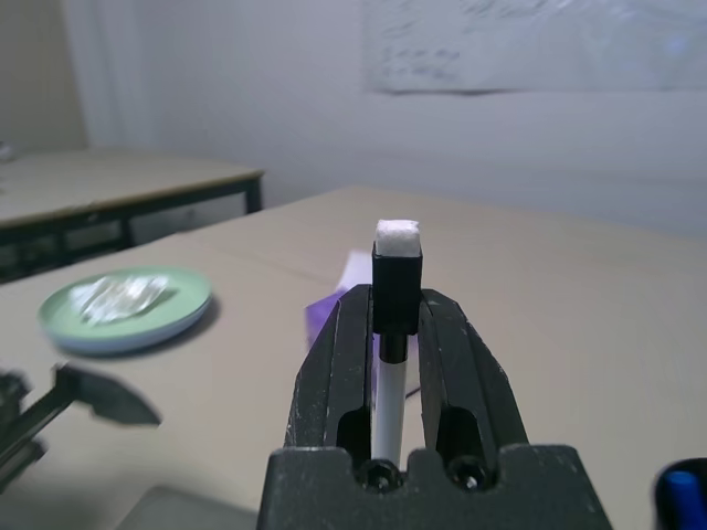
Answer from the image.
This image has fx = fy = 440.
From the viewpoint of this photo, the spot at pixel <80, 444> is 0.34m away.
In this photo, of the spot at pixel <521, 20> and the spot at pixel <303, 319>, the one closer to the camera is the spot at pixel <303, 319>.
The spot at pixel <447, 49> sits 1.43m from the camera.
Of the spot at pixel <371, 127> and the spot at pixel <518, 38>, the lower depth value goes to the spot at pixel <518, 38>.
